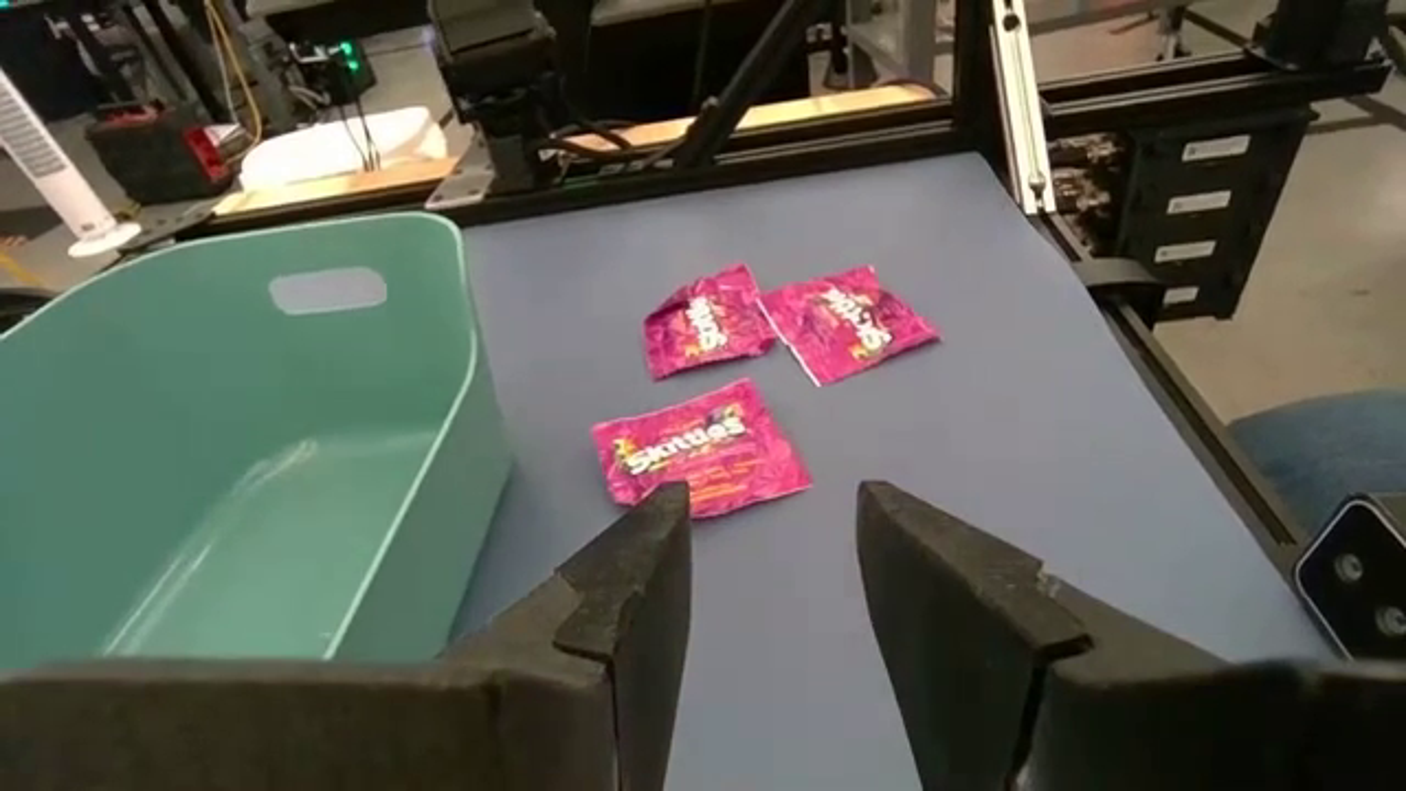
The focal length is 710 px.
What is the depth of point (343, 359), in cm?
35.3
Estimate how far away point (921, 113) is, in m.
0.568
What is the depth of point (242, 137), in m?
3.713
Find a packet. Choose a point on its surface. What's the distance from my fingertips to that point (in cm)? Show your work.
Where the fingertips would meet: at (774, 526), depth ≈ 11.0 cm
Packet: at (710, 442), depth ≈ 33.4 cm
Forward = object depth − fingertip depth = 33.4 − 11.0 = 22.4 cm
Right of the fingertips ≈ -0.9 cm
Down from the fingertips ≈ 0.0 cm
Total distance = √(forward² + right² + down²) = √(22.4² + (-0.9)² + 0.0²) = 22.4 cm
